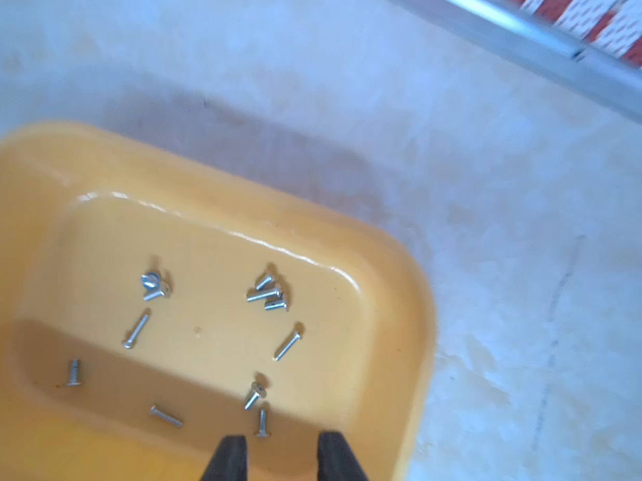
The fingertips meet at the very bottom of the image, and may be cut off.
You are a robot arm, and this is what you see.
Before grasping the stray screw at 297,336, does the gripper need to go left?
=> Nope
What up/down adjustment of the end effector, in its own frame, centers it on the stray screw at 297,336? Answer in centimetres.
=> 5.3 cm down
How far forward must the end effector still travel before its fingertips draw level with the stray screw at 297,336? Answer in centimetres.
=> Roughly 12.1 cm
